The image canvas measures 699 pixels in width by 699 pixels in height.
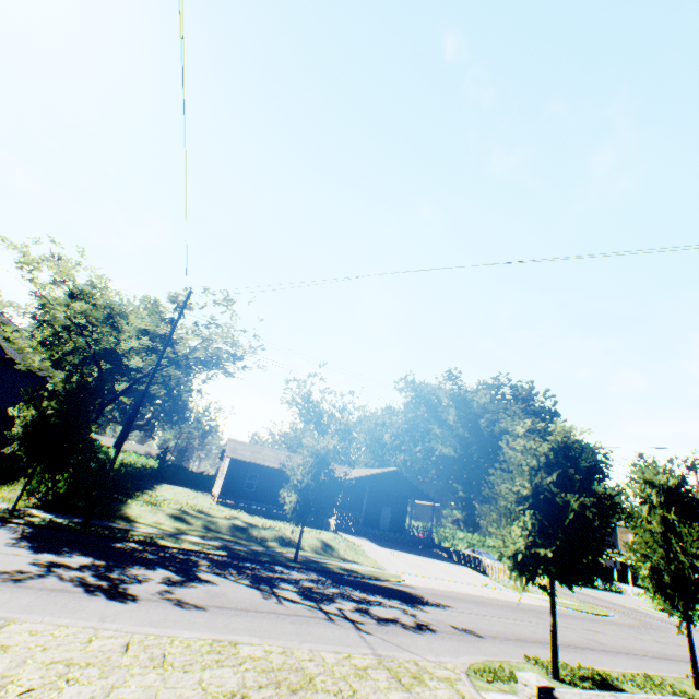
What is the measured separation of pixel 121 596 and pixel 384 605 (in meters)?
9.02

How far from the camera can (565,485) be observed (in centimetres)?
1055

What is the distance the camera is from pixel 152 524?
19062 millimetres

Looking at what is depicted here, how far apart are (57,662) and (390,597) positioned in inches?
488

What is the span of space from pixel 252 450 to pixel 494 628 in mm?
28460

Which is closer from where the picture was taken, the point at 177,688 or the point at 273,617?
the point at 177,688

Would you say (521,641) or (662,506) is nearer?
(521,641)

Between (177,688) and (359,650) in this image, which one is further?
(359,650)

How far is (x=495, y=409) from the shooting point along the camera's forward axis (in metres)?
75.2

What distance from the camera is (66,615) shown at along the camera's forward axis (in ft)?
23.0

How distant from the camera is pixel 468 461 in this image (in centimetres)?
7806

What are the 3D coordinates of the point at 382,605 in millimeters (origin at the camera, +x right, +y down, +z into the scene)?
(1245, 9572, 13062)

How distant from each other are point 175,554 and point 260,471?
21020 mm

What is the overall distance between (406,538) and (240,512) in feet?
50.9

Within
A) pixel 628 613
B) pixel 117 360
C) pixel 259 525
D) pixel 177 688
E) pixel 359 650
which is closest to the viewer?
pixel 177 688

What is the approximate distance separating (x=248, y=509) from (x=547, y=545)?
33.5 meters

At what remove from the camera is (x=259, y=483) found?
112ft

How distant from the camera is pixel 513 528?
9750 millimetres

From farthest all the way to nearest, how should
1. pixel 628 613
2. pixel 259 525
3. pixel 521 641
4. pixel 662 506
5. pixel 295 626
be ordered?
pixel 628 613, pixel 259 525, pixel 662 506, pixel 521 641, pixel 295 626

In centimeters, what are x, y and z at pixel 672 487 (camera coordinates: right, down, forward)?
(1193, 511, 1291)

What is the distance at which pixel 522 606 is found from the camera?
1914 cm

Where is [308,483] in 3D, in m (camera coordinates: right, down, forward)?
(-2.08, 6.79, 17.75)

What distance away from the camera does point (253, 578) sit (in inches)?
511
